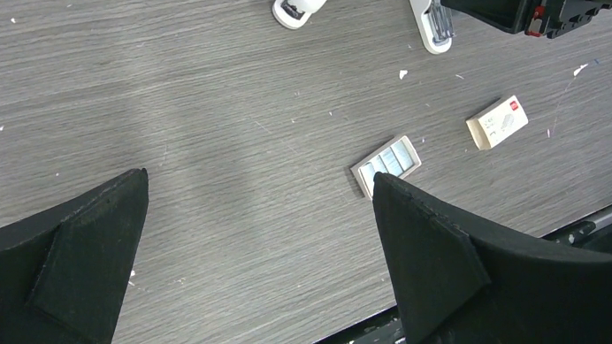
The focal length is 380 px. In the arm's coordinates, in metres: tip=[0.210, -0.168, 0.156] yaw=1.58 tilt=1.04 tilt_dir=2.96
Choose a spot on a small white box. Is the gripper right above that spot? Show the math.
Small white box: at (493, 125)
Spot straight below the gripper: (202, 183)
Gap right in the image: about 0.265 m
Gap up in the image: about 0.056 m
Image right, in the arm's axes = (cos(yaw), sin(yaw)) = (cos(1.58), sin(1.58)) = (-0.009, 1.000)
Image up, in the arm's axes = (-sin(yaw), cos(yaw)) = (-1.000, -0.009)
Move = gap right * image right + gap up * image up = 0.265 * (-0.009, 1.000) + 0.056 * (-1.000, -0.009) = (-0.058, 0.264) m
New position = tip + move = (0.210, -0.168) + (-0.058, 0.264) = (0.152, 0.096) m
Distance to move = sqrt((-0.058)^2 + 0.264^2) = 0.270 m
Lined up (within 0.02 m)? 0.270 >= 0.02, so no
